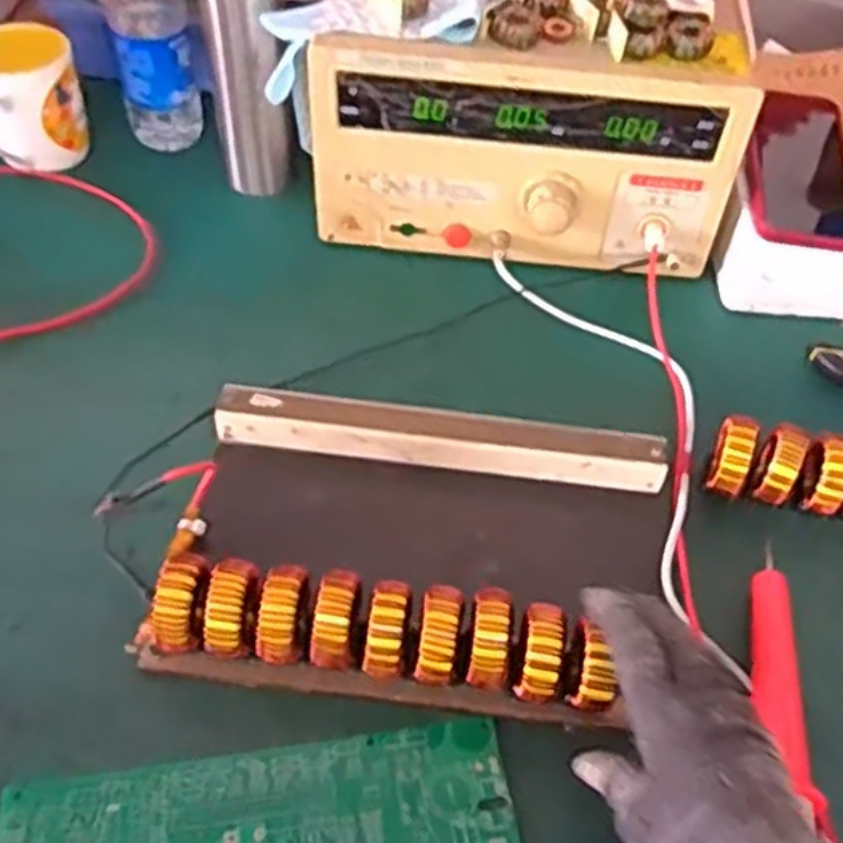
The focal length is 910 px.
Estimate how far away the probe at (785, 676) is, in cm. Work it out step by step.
Edges: (767, 554), (815, 820)
Actual span ≈ 15.6 cm
Span in pixels = √((815 - 767)² + (820 - 554)²) = 270 px
Distance = focal length · actual span / span in pixels = 910 · 15.6 / 270 = 52.6 cm
